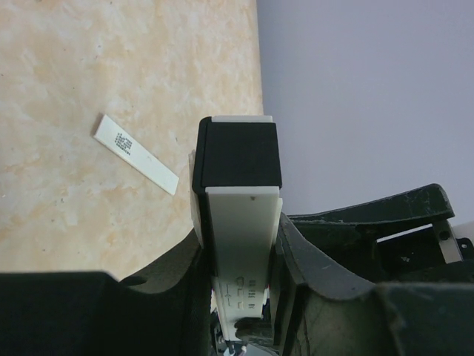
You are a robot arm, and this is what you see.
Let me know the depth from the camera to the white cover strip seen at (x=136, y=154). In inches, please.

It's about 15 inches away.

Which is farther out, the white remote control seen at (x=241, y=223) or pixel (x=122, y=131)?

Pixel (x=122, y=131) is the farther one.

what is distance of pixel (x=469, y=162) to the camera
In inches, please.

Maybe 27 inches.

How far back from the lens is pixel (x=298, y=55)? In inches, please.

31 inches.

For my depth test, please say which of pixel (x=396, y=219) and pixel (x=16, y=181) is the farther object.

Pixel (x=16, y=181) sits farther back.

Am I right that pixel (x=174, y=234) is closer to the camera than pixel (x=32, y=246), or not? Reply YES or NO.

NO

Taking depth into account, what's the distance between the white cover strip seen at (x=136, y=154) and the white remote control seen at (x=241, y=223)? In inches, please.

Just about 12 inches.

